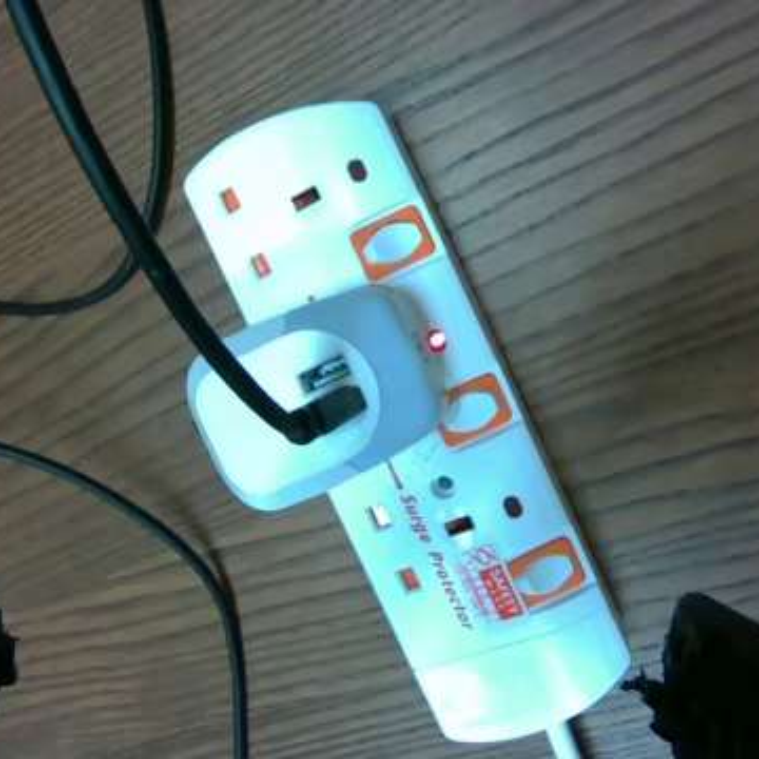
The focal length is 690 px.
approach-axis distance from the fingertips to the socket (mm) = 94
lateral move to align with the socket (mm; positive means right) = +48
